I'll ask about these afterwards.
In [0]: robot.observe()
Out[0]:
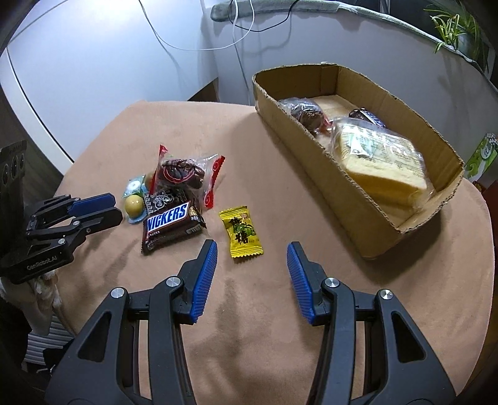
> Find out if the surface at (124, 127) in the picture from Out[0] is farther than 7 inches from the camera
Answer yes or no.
yes
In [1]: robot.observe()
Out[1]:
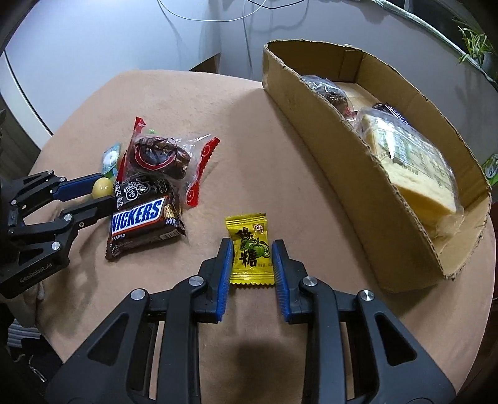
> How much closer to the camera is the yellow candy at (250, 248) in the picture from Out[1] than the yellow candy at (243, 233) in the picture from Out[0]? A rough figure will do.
2 inches
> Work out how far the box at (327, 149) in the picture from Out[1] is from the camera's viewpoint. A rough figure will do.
5 inches
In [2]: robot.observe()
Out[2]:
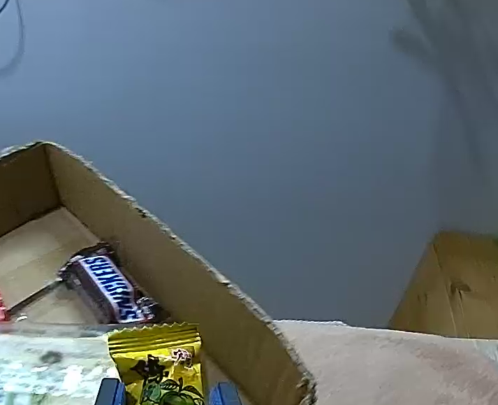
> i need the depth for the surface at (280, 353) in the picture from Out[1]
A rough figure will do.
4 inches
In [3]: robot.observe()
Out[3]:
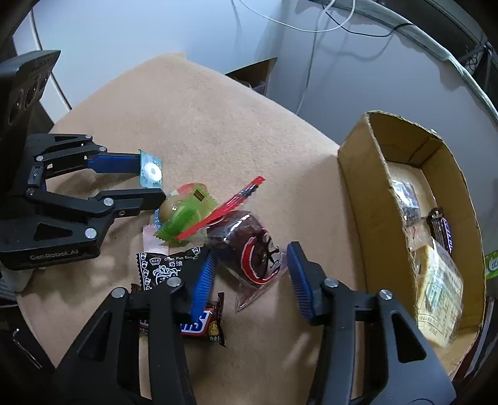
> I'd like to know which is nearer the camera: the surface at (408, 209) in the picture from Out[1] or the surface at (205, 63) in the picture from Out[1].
the surface at (408, 209) in the picture from Out[1]
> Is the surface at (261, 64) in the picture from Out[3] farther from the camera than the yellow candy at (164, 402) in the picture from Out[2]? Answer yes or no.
yes
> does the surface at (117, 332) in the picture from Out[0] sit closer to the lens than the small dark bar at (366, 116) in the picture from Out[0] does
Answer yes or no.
yes
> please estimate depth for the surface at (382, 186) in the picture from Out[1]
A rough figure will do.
3 inches
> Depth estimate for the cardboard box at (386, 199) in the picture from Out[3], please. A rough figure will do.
4 inches
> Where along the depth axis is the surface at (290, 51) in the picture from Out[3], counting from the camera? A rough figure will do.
19 inches
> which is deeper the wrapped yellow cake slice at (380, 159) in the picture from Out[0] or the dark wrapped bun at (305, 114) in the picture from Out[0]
the dark wrapped bun
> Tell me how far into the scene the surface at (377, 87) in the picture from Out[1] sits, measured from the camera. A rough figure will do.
8 inches
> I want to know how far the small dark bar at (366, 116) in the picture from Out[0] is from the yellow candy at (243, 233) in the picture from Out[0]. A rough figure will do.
9 inches
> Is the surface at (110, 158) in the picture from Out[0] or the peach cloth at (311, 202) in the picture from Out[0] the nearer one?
the peach cloth at (311, 202) in the picture from Out[0]
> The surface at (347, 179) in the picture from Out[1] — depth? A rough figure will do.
4 inches
